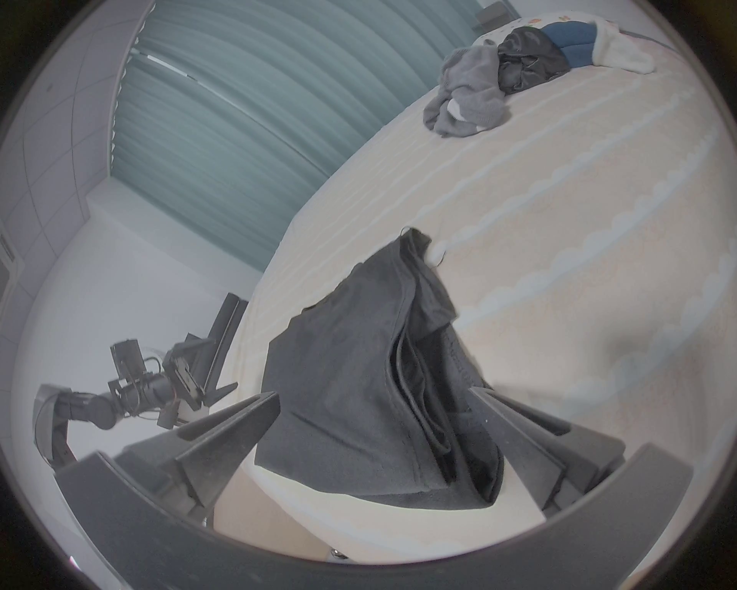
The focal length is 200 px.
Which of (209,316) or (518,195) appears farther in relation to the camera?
(209,316)

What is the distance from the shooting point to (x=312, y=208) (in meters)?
0.940

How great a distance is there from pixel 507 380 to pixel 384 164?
53.3 cm

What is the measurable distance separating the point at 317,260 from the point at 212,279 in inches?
89.81

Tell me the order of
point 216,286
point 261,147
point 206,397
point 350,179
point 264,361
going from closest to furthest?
1. point 206,397
2. point 264,361
3. point 350,179
4. point 261,147
5. point 216,286

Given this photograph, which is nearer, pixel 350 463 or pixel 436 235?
pixel 350 463

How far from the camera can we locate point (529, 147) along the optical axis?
0.149 meters

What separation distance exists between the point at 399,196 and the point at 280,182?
1.655 meters

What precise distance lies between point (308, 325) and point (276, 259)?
0.800 m

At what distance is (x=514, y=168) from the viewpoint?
15.5 cm

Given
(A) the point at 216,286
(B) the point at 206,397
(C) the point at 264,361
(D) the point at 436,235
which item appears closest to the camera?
(D) the point at 436,235

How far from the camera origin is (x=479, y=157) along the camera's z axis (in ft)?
0.662

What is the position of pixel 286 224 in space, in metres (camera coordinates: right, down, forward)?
(-0.828, -0.716, 1.848)

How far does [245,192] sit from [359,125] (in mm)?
1186

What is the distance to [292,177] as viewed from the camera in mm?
1454

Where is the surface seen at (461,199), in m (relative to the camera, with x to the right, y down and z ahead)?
(0.101, -0.105, 0.193)

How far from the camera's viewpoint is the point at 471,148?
0.222m

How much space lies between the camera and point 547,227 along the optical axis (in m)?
0.112

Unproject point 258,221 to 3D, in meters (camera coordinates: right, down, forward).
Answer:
(-1.139, -0.763, 1.821)

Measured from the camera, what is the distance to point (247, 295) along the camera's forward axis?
88.16 inches

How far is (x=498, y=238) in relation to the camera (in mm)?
142

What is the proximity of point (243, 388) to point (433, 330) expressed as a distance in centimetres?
50.0
